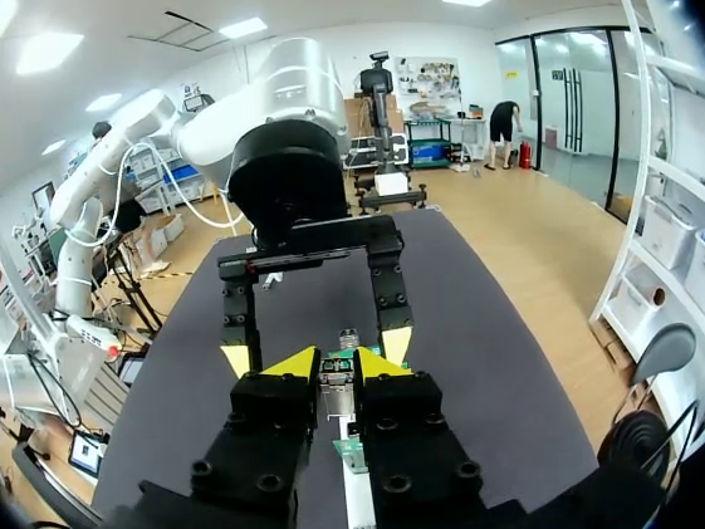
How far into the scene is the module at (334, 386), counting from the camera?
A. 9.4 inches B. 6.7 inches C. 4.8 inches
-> C.
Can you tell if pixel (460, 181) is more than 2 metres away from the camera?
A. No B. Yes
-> B.
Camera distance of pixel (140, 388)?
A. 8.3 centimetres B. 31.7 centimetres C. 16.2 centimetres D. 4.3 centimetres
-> B.
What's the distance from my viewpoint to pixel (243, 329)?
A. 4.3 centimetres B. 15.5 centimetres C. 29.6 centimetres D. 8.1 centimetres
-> B.
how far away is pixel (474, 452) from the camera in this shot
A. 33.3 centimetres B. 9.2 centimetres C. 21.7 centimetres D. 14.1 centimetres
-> C.
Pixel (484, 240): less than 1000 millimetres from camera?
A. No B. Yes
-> A.
